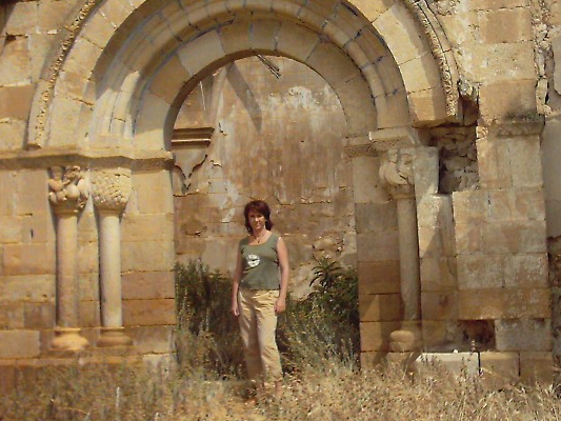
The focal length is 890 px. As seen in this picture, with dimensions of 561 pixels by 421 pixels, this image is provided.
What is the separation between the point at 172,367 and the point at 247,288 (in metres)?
0.86

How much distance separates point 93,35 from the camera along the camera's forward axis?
633 cm

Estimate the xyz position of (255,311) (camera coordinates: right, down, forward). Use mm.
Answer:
(-168, 665, 5955)

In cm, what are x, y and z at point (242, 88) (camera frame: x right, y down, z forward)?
(-48, -155, 1135)

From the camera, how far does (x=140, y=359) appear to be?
6213 millimetres

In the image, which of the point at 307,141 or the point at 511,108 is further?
the point at 307,141

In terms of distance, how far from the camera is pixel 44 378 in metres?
6.02

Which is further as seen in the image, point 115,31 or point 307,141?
point 307,141

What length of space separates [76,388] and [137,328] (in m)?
1.06

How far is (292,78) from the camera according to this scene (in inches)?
444

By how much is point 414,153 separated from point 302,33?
1.32 metres

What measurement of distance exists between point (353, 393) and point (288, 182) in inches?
251

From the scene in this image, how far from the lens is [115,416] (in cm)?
487

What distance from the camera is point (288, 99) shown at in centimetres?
1124

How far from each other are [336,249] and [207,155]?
2021 millimetres

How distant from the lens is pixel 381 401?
15.5ft

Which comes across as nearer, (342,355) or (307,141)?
(342,355)

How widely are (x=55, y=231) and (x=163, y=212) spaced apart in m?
0.79

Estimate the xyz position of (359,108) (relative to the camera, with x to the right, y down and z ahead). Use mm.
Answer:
(562, -724, 6365)

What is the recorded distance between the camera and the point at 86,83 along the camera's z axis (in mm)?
6372

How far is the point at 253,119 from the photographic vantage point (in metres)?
11.3
